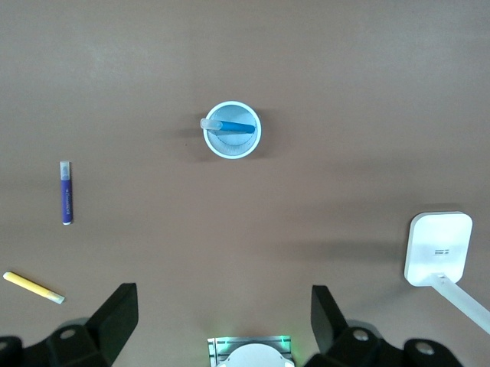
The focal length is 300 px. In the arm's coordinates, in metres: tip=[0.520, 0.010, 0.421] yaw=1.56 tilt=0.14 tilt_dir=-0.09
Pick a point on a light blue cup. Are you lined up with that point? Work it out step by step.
Light blue cup: at (233, 147)
Going straight down, the gripper lands at: (241, 159)
Error right in the image ≈ -0.012 m
Error up in the image ≈ 0.025 m
Image right, in the arm's axes = (cos(yaw), sin(yaw)) = (cos(1.56), sin(1.56)) = (0.011, 1.000)
Image up, in the arm's axes = (-sin(yaw), cos(yaw)) = (-1.000, 0.011)
Move = error right × image right + error up × image up = -0.012 × (0.011, 1.000) + 0.025 × (-1.000, 0.011) = (-0.025, -0.012) m
Target = tip + move = (0.520, 0.010) + (-0.025, -0.012) = (0.495, -0.002) m
Distance to move = √((-0.025)² + (-0.012)²) = 0.028 m
Lined up (within 0.02 m)? 0.028 ≥ 0.02, so no
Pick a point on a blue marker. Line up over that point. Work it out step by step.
Blue marker: at (231, 127)
Going straight down, the gripper lands at: (241, 159)
Error right in the image ≈ -0.014 m
Error up in the image ≈ 0.066 m
Image right, in the arm's axes = (cos(yaw), sin(yaw)) = (cos(1.56), sin(1.56)) = (0.011, 1.000)
Image up, in the arm's axes = (-sin(yaw), cos(yaw)) = (-1.000, 0.011)
Move = error right × image right + error up × image up = -0.014 × (0.011, 1.000) + 0.066 × (-1.000, 0.011) = (-0.066, -0.013) m
Target = tip + move = (0.520, 0.010) + (-0.066, -0.013) = (0.454, -0.003) m
Distance to move = √((-0.066)² + (-0.013)²) = 0.067 m
Lined up already (within 0.02 m)? 0.067 ≥ 0.02, so no
